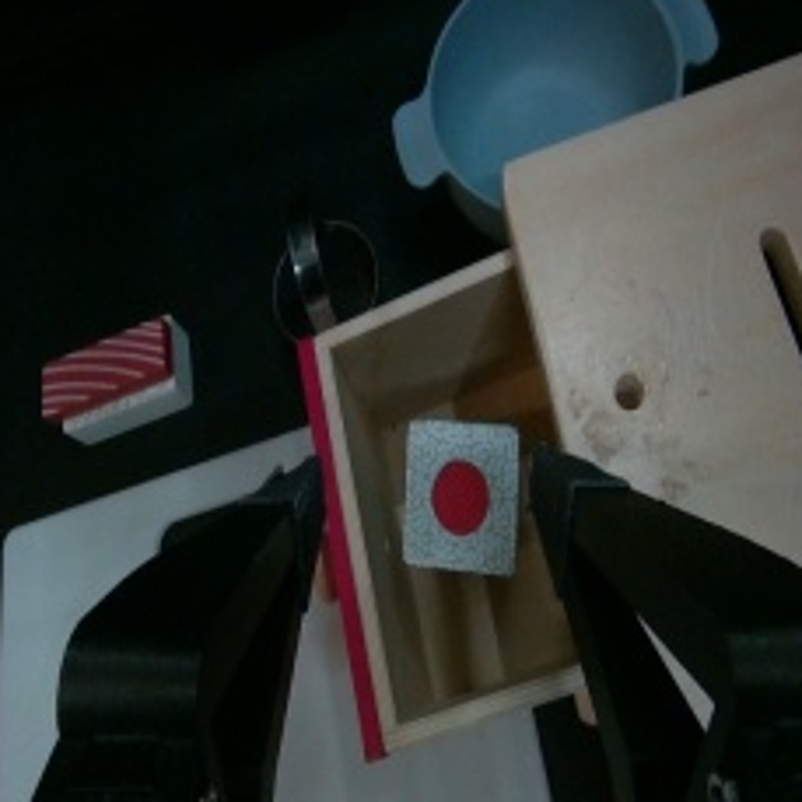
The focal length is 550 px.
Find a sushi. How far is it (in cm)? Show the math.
Location: (460, 492)
Endpoints: (408, 493), (516, 499)
Size in pixels = √((516 − 408)² + (499 − 493)²) = 108 px
Real size ≈ 3.7 cm
Distance from the camera = focal length × real size / size in pixels = 550 × 3.7 / 108 = 18.8 cm
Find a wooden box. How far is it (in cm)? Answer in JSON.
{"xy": [681, 278], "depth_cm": 17.6}
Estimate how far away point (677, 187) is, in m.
0.184
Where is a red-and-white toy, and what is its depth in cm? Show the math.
Location: (113, 372)
Endpoints: (42, 414), (188, 356)
Size in pixels = √((188 − 42)² + (414 − 356)²) = 157 px
Real size ≈ 8.8 cm
Distance from the camera = focal length × real size / size in pixels = 550 × 8.8 / 157 = 30.8 cm
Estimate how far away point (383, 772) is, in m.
0.260
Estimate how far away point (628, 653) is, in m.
0.110
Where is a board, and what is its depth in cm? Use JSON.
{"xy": [61, 579], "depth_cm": 31.5}
